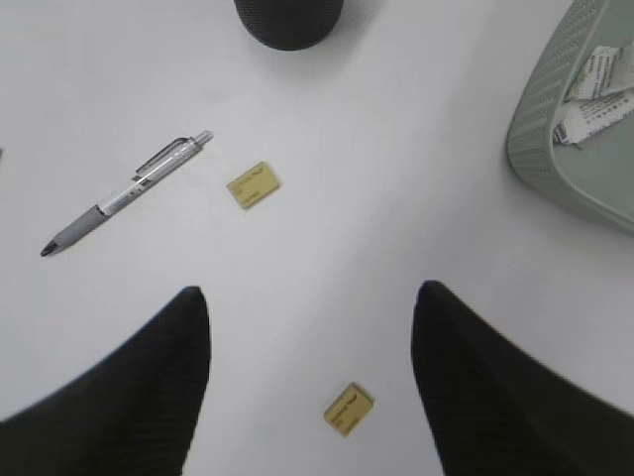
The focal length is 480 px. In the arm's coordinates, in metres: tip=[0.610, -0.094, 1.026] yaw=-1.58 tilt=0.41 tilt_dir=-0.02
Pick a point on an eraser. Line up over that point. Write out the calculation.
Eraser: pixel (259, 182)
Where the gripper would land: (307, 247)
Offset right in the picture ≈ -0.034 m
Offset up in the picture ≈ 0.048 m
Picture right, in the arm's axes = (cos(yaw), sin(yaw)) = (cos(-1.58), sin(-1.58)) = (-0.009, -1.000)
Picture up, in the arm's axes = (-sin(yaw), cos(yaw)) = (1.000, -0.009)
Move = offset right × picture right + offset up × picture up = -0.034 × (-0.009, -1.000) + 0.048 × (1.000, -0.009) = (0.048, 0.034) m
Target = tip + move = (0.610, -0.094) + (0.048, 0.034) = (0.658, -0.060) m
Length of the move = √(0.048² + 0.034²) = 0.059 m
Lined up to begin with (within 0.02 m)? 0.059 ≥ 0.02, so no
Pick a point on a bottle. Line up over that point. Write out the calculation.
Bottle: pixel (287, 25)
Where the gripper would land: (307, 247)
Offset right in the picture ≈ -0.012 m
Offset up in the picture ≈ 0.147 m
Picture right, in the arm's axes = (cos(yaw), sin(yaw)) = (cos(-1.58), sin(-1.58)) = (-0.009, -1.000)
Picture up, in the arm's axes = (-sin(yaw), cos(yaw)) = (1.000, -0.009)
Move = offset right × picture right + offset up × picture up = -0.012 × (-0.009, -1.000) + 0.147 × (1.000, -0.009) = (0.147, 0.011) m
Target = tip + move = (0.610, -0.094) + (0.147, 0.011) = (0.757, -0.083) m
Length of the move = √(0.147² + 0.011²) = 0.147 m
Lined up to begin with (within 0.02 m)? 0.147 ≥ 0.02, so no
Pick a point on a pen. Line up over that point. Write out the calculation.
Pen: pixel (174, 154)
Where the gripper would land: (307, 247)
Offset right in the picture ≈ -0.094 m
Offset up in the picture ≈ 0.068 m
Picture right, in the arm's axes = (cos(yaw), sin(yaw)) = (cos(-1.58), sin(-1.58)) = (-0.009, -1.000)
Picture up, in the arm's axes = (-sin(yaw), cos(yaw)) = (1.000, -0.009)
Move = offset right × picture right + offset up × picture up = -0.094 × (-0.009, -1.000) + 0.068 × (1.000, -0.009) = (0.069, 0.093) m
Target = tip + move = (0.610, -0.094) + (0.069, 0.093) = (0.679, -0.001) m
Length of the move = √(0.069² + 0.093²) = 0.116 m
Lined up to begin with (within 0.02 m)? 0.116 ≥ 0.02, so no
